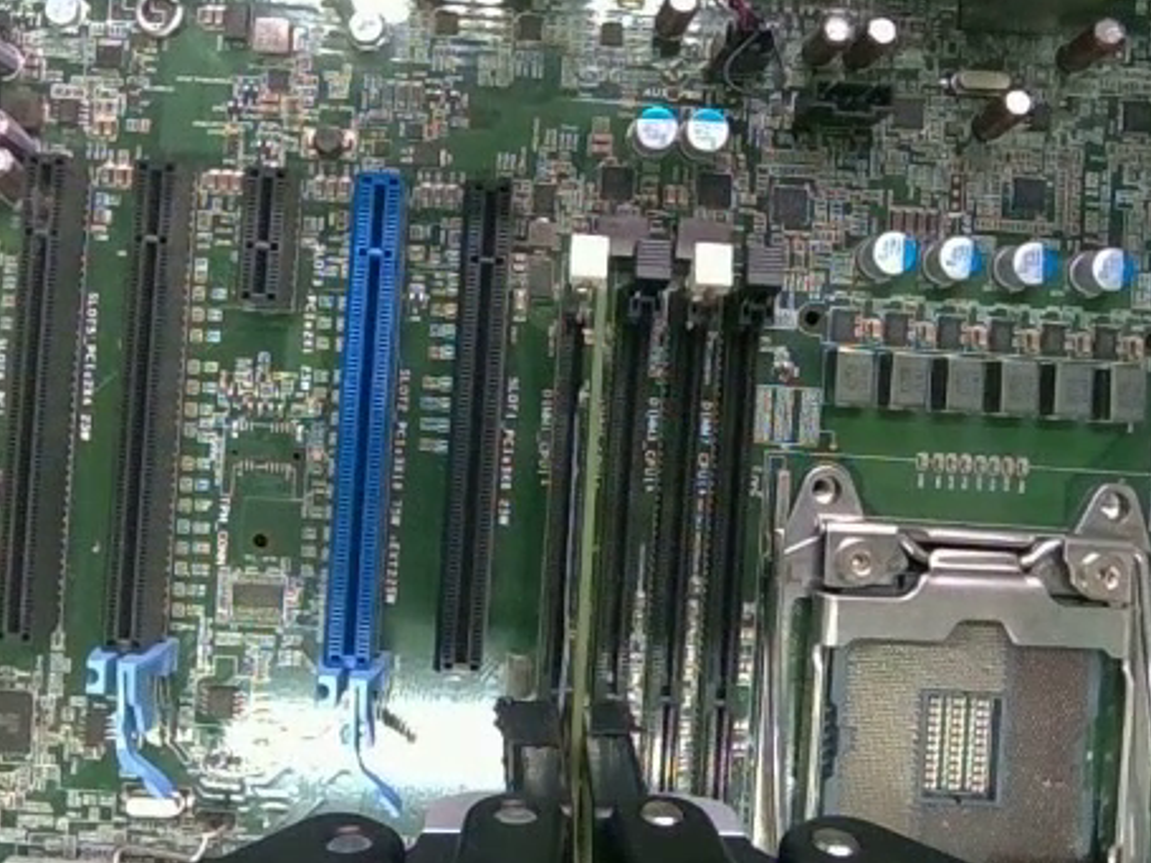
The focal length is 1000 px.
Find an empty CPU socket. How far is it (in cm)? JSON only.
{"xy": [965, 717], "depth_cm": 18.6}
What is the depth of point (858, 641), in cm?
18.6
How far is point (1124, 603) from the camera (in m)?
0.185
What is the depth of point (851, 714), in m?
0.186
